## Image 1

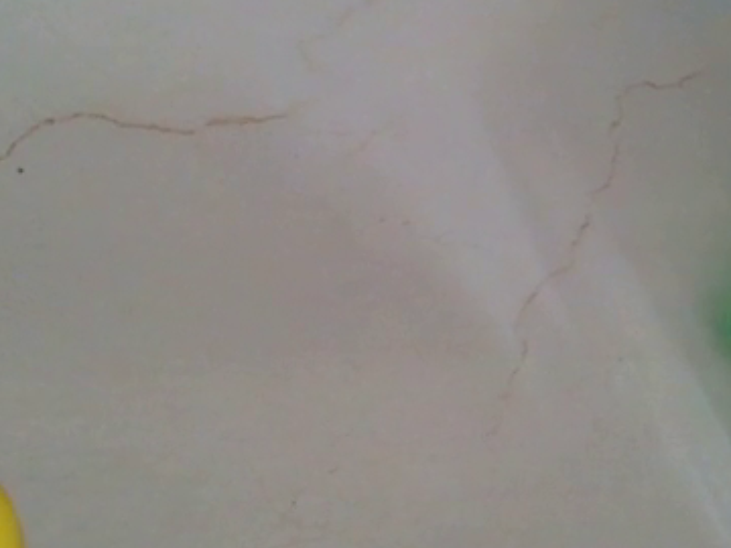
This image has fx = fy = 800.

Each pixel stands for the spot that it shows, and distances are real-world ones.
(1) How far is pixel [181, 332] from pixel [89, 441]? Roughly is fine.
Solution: 3 centimeters
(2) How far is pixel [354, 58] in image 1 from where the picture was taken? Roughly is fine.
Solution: 27 centimeters
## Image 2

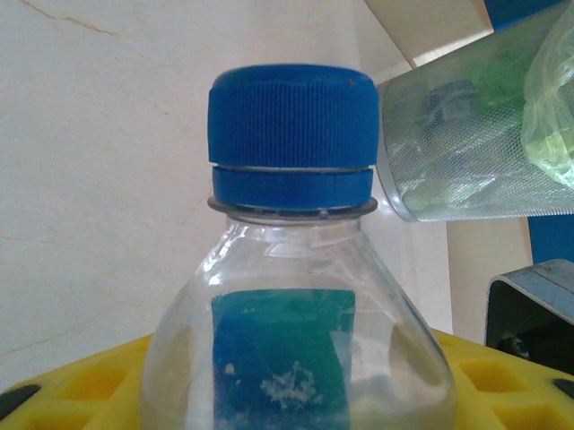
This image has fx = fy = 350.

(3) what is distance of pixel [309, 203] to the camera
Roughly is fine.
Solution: 7 centimeters
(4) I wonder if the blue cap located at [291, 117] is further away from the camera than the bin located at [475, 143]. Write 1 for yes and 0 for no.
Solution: 0
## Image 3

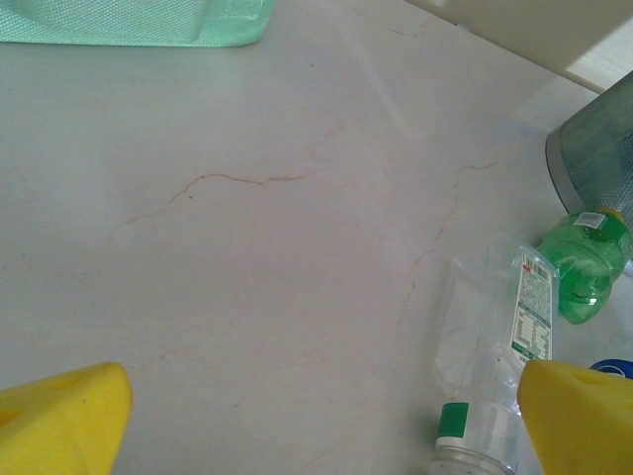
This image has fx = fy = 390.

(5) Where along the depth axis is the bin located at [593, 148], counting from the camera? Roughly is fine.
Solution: 40 centimeters
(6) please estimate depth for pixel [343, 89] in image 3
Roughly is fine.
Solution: 33 centimeters
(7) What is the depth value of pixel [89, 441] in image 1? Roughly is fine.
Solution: 19 centimeters
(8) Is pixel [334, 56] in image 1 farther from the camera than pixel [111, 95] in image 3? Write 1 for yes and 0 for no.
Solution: 1
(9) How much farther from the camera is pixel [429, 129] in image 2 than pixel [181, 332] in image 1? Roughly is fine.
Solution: 20 centimeters
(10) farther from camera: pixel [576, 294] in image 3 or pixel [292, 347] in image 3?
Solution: Pixel [576, 294] in image 3
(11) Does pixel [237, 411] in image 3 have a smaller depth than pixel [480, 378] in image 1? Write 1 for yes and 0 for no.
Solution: 1
